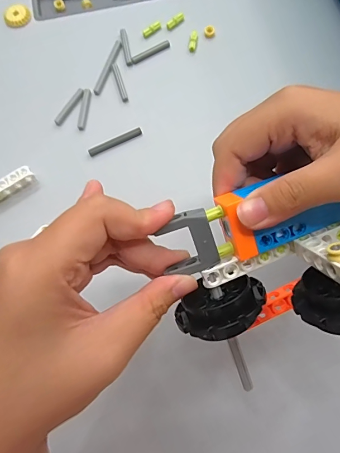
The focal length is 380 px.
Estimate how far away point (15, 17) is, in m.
0.368
